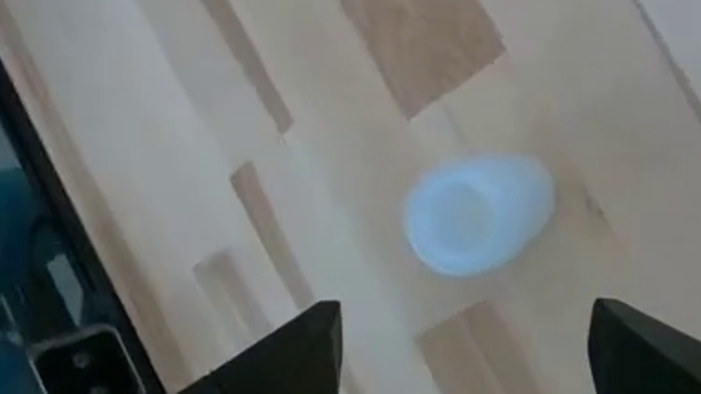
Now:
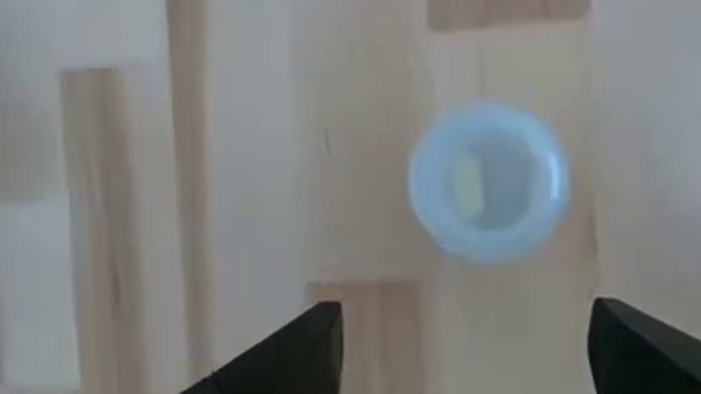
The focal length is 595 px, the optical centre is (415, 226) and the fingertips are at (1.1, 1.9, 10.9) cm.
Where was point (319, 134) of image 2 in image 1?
[369, 228]
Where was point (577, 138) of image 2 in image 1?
[547, 144]
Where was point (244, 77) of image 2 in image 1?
[304, 215]
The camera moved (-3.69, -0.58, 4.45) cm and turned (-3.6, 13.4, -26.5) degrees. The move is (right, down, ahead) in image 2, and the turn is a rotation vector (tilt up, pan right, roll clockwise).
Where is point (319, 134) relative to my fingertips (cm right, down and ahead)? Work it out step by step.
In image 1: (369, 228)
Lens distortion: small
Corrected for the turn = (369, 228) rotated by (3.6, -13.4, 26.5) degrees = (242, 136)
Parallax in x = 242 - 319 = -77 px
Pixels from centre = 242 - 415 = -173 px
Depth = (focal length * move right - pixels from centre * move ahead) / parallax = (595 * (-3.69) - (-173) * 4.45) / (-77) = (-2195.55 - (-769.85)) / (-77) = -1425.7 / (-77) = 18.5 cm
Right of the camera = (x - centre x) * depth / focal length = (319 - 415) * 18.5 / 595 = -3.0 cm
Down from the camera = (y - centre y) * depth / focal length = (134 - 226) * 18.5 / 595 = -2.9 cm
From the fingertips = (right, down, depth) - fingertips = (-3.0, -2.9, 18.5) - (1.1, 1.9, 10.9) = (-4.1, -4.8, 7.6) cm
Between the fingers? no
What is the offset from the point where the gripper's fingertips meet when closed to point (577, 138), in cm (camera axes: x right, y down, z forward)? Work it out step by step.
In image 1: (547, 144)
Lens distortion: small
Corrected for the turn = (547, 144) rotated by (3.6, -13.4, 26.5) degrees = (441, 145)
Parallax in x = 441 - 577 = -136 px
Pixels from centre = 441 - 415 = 26 px
Depth = (focal length * move right - pixels from centre * move ahead) / parallax = (595 * (-3.69) - 26 * 4.45) / (-136) = (-2195.55 - 115.7) / (-136) = -2311.25 / (-136) = 17.0 cm
Right of the camera = (x - centre x) * depth / focal length = (577 - 415) * 17.0 / 595 = 4.6 cm
Down from the camera = (y - centre y) * depth / focal length = (138 - 226) * 17.0 / 595 = -2.5 cm
From the fingertips = (right, down, depth) - fingertips = (4.6, -2.5, 17.0) - (1.1, 1.9, 10.9) = (3.5, -4.4, 6.1) cm
Between the fingers? no
